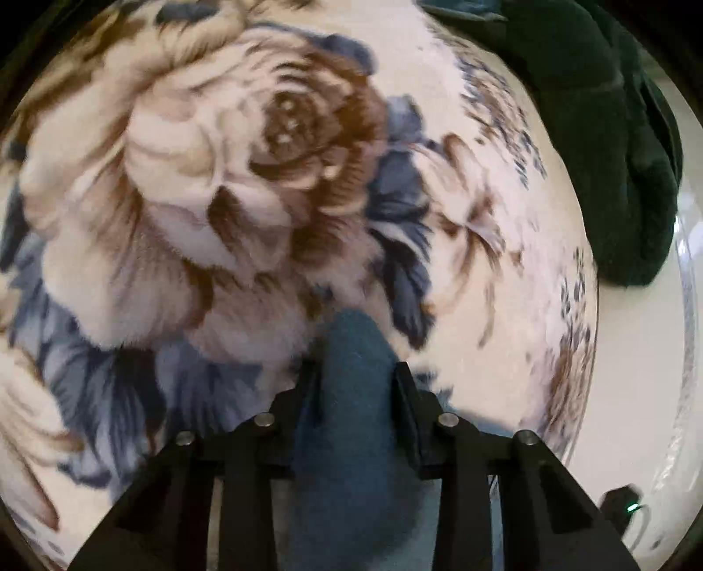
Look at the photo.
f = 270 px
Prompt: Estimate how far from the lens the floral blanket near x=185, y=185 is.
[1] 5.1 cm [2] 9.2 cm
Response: [2] 9.2 cm

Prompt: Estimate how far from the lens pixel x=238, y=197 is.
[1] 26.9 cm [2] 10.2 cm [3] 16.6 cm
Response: [2] 10.2 cm

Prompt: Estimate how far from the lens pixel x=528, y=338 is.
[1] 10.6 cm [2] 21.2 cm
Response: [2] 21.2 cm

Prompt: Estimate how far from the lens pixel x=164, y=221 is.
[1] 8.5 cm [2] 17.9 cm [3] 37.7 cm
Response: [1] 8.5 cm

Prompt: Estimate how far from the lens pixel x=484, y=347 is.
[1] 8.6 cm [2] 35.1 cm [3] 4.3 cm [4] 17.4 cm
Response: [4] 17.4 cm

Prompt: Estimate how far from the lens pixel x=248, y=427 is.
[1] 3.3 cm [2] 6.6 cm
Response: [2] 6.6 cm

